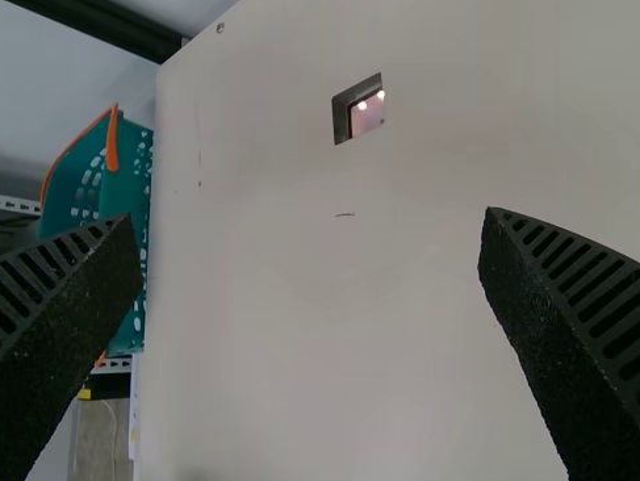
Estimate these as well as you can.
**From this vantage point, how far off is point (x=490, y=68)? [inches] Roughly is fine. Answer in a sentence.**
Point (x=490, y=68) appears at a camera distance of 15 in.

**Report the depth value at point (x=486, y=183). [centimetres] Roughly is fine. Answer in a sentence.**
The range from the camera to point (x=486, y=183) is 37 cm.

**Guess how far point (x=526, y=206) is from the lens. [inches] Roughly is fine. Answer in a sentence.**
Looking through the camera, point (x=526, y=206) is about 14 in away.

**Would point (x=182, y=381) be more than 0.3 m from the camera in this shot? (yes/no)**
Yes.

